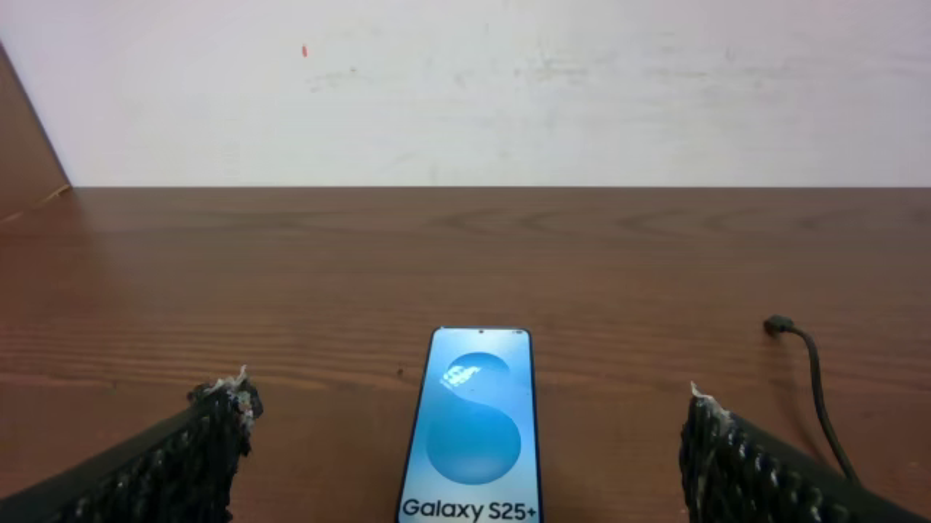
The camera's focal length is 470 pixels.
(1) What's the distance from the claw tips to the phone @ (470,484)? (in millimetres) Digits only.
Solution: 182
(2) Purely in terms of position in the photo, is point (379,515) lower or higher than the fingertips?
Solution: lower
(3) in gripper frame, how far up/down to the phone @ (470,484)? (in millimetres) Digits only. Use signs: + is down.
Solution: 148
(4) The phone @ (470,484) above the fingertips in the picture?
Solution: no
